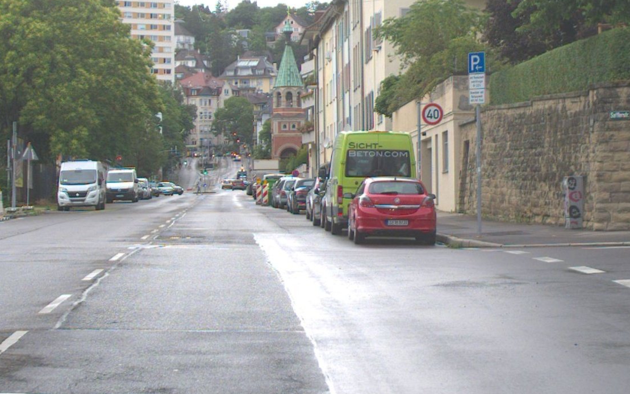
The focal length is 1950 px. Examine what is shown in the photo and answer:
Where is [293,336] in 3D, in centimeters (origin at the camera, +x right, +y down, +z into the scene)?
(-19, 124, 1745)

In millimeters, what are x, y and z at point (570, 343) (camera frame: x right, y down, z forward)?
(2189, 1250, 16736)

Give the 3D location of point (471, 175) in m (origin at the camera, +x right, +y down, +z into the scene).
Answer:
(5.12, -0.68, 63.62)

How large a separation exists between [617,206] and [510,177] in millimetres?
15343

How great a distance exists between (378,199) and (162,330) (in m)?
22.5

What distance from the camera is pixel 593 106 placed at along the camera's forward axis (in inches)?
1703

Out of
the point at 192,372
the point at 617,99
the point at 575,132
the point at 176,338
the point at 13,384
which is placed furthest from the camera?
the point at 575,132

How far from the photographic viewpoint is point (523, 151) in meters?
53.4

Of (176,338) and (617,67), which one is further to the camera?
(617,67)

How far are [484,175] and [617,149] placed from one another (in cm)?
2296

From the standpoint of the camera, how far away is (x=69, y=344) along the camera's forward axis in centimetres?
1646

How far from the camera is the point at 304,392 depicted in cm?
1340

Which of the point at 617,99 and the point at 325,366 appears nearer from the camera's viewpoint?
the point at 325,366

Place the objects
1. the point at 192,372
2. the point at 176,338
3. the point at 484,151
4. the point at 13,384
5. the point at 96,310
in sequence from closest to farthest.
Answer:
the point at 13,384 < the point at 192,372 < the point at 176,338 < the point at 96,310 < the point at 484,151

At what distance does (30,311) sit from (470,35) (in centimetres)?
4825

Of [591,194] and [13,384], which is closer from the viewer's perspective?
[13,384]

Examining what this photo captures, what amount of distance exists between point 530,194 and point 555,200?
3872 millimetres

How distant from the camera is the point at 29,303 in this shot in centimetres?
2143

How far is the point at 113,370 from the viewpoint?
47.4ft

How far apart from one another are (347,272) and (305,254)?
7285 mm

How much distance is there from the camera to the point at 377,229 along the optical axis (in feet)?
131

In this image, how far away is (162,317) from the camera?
19.4 m

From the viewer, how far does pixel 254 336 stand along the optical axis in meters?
17.4
